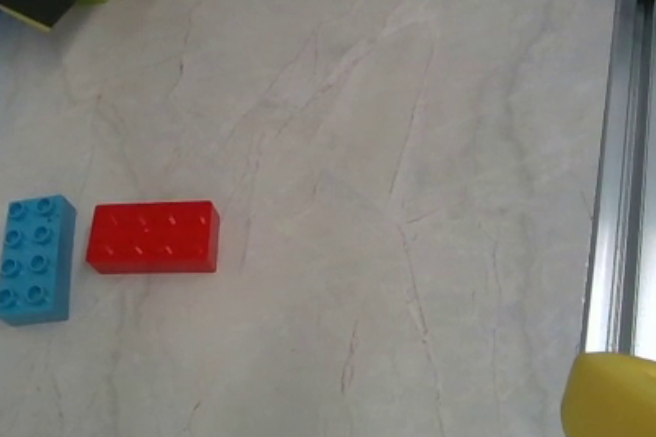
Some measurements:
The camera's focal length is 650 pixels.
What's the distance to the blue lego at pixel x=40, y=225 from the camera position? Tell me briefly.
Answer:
Approximately 33.5 cm.
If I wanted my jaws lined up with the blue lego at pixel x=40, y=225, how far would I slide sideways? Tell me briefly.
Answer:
Around 10.3 cm to the left.
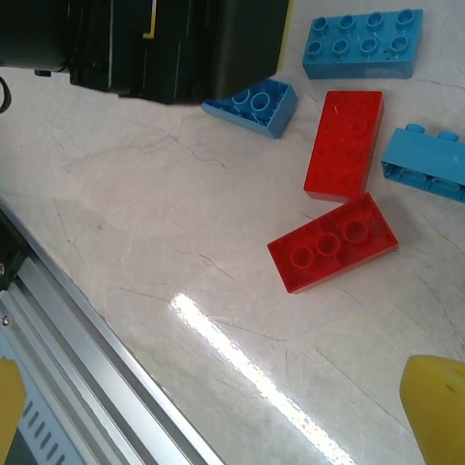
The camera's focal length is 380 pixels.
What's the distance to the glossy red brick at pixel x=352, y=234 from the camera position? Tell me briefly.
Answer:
Approximately 20.7 cm.
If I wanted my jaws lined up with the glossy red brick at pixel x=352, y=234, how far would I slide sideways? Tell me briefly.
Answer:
Around 7.8 cm to the right.
